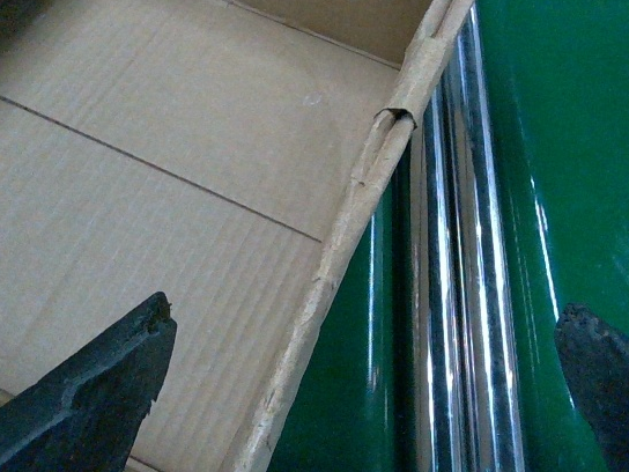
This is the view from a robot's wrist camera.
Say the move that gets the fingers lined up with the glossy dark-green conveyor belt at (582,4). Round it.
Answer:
Slide 22 centimetres right and 2 centimetres up.
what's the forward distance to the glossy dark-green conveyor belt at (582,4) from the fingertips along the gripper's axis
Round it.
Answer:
Something like 37 centimetres.
